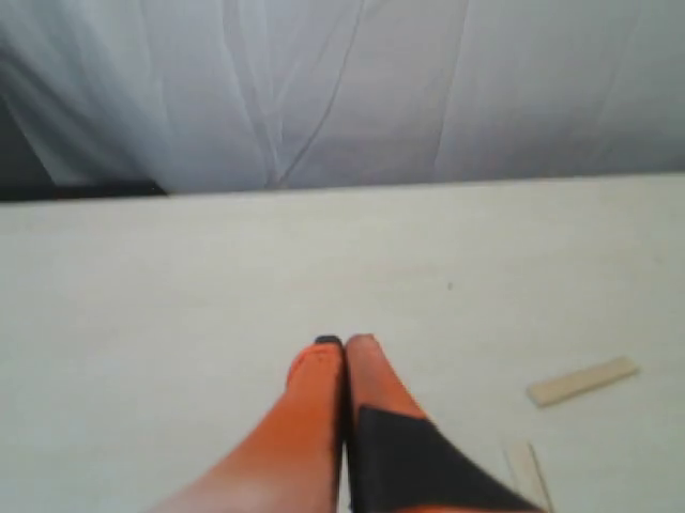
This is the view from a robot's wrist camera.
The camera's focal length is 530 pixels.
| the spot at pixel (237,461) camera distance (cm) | 7.0 |
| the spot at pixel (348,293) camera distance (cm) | 53.6 |
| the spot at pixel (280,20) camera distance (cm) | 65.9 |
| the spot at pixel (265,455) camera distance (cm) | 7.1 |
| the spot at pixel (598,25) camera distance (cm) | 71.2 |
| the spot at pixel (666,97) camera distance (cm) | 80.9 |
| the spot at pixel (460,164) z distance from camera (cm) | 85.1 |
